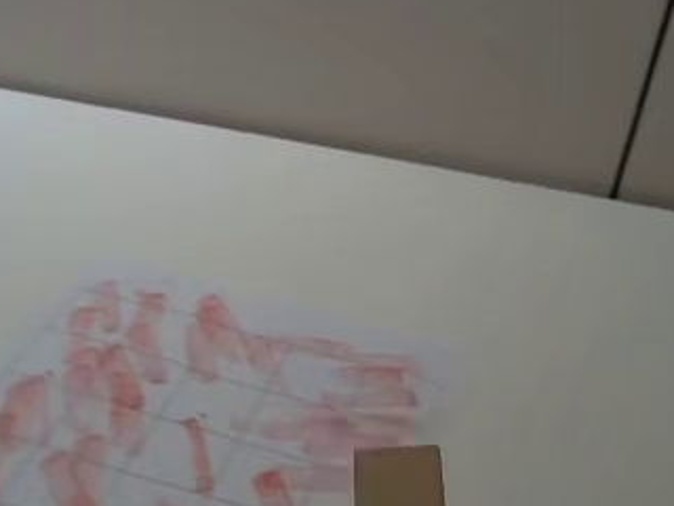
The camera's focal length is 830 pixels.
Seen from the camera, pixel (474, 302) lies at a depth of 42.7 centimeters.
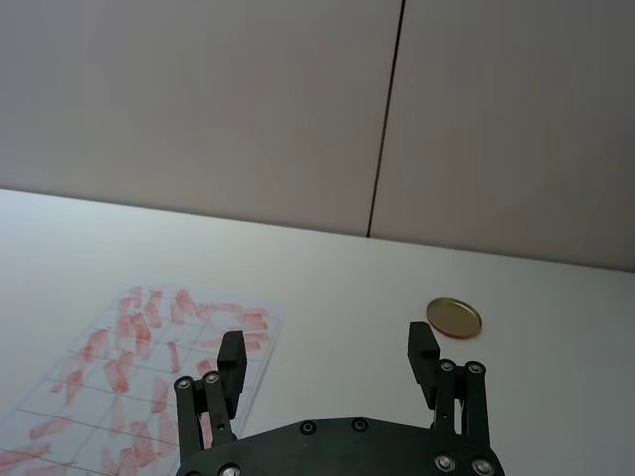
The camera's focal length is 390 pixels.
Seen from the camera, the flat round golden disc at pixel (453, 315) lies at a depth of 45.9 centimeters.
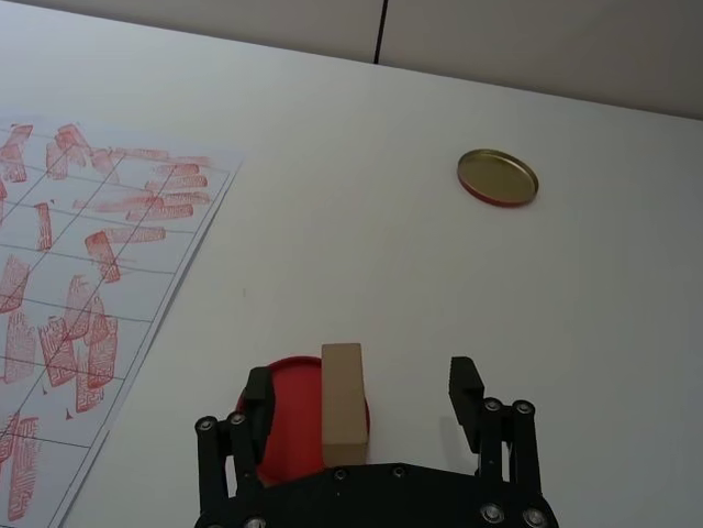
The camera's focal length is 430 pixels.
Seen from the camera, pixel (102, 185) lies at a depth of 29.3 centimeters.
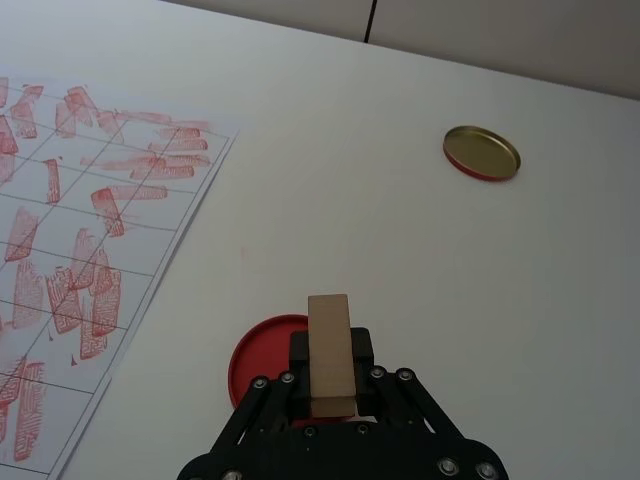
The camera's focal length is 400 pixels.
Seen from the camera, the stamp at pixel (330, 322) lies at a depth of 16.5 centimeters.
